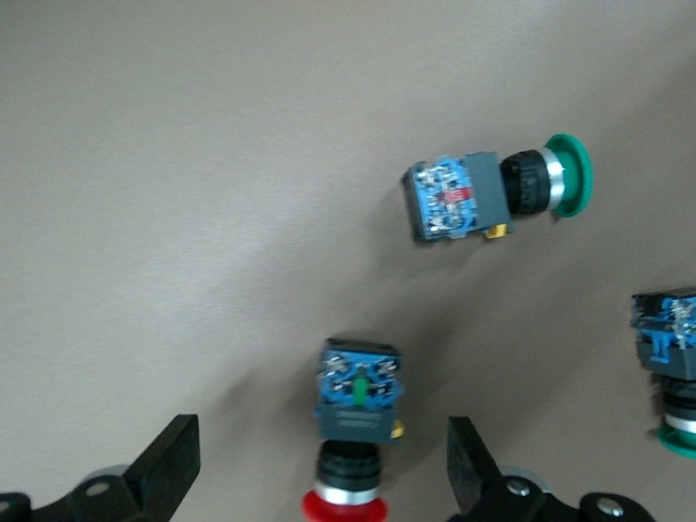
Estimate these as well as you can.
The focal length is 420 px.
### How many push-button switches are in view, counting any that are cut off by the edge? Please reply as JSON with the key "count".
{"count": 3}

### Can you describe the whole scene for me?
Looking down at a plain greyish surface, I can see a few push-button switches lying on their sides, two with green caps and one with a red cap. Each has a black and silver collar and a dark grey and blue block at the back. Two black gripper fingers reach in from the bottom, with the red-capped switch between them, and soft shadows fall across the surface.

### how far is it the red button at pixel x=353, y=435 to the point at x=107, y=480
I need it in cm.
9.7 cm

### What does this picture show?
It shows push-button switches with coloured caps and blue contact blocks lying on a plain pale surface, with a black gripper's fingers at the bottom edge.

